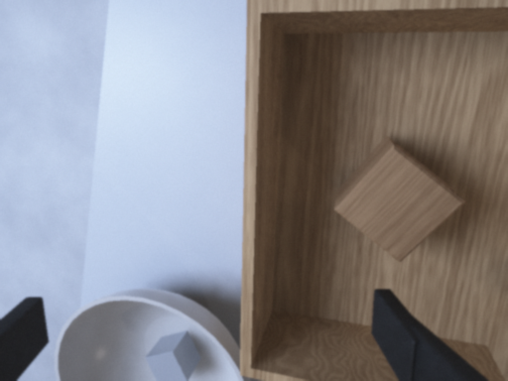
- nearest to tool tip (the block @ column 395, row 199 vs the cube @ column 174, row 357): The block.
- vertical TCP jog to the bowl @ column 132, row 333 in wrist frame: 12 cm down.
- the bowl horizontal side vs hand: Left.
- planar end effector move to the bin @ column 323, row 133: 6 cm to the right; 5 cm up.
